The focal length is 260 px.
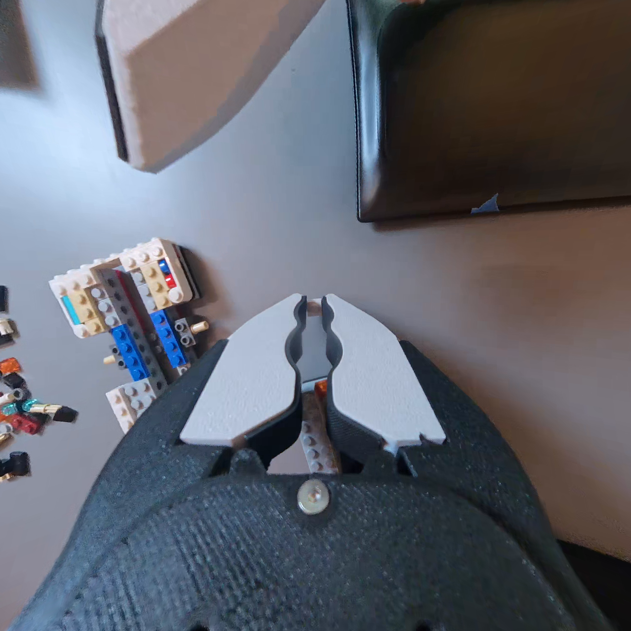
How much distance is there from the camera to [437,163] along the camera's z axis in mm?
131

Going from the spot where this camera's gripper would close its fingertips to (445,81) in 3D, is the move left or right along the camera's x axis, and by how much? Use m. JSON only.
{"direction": "right", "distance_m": 0.062}

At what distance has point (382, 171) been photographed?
133 mm

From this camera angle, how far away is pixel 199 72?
4.4 cm

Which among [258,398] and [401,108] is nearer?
[258,398]

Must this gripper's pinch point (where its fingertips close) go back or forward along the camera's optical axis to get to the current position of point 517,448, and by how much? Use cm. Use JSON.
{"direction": "forward", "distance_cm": 1.9}

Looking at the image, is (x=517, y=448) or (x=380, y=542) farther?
(x=517, y=448)

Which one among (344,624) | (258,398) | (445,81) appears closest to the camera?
(344,624)

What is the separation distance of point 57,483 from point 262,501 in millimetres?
225

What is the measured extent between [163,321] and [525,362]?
20.9 centimetres

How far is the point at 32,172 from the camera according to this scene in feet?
0.496

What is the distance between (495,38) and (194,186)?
16.2 cm

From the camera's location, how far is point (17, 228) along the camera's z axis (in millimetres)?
156

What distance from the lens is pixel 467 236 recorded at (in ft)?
0.485

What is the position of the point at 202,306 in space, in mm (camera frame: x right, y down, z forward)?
(-68, -5, 159)

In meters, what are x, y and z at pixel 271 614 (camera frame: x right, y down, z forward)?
(-0.006, 0.042, 0.037)

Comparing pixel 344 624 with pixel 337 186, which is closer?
pixel 344 624

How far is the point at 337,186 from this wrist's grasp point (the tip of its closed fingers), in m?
0.064

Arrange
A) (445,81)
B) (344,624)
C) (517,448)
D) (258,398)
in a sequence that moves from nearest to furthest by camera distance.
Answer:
(344,624), (258,398), (445,81), (517,448)

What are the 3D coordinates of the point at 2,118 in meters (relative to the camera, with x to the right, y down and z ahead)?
(-0.174, -0.110, 0.148)

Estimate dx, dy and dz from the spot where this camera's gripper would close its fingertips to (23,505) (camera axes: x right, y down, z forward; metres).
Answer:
(-0.200, 0.140, 0.038)

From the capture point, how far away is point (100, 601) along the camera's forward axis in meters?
0.038

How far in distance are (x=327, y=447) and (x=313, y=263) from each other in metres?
0.105

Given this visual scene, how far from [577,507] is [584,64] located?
0.244 metres

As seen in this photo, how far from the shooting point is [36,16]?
0.140m

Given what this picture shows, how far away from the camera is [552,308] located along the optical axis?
0.151 m
